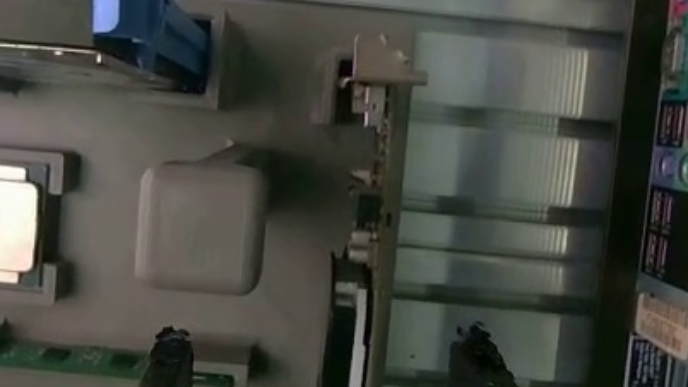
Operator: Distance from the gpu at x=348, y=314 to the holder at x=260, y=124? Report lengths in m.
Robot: Roughly 0.102 m in a straight line.
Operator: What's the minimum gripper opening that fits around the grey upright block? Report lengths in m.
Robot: Somewhere near 0.029 m.
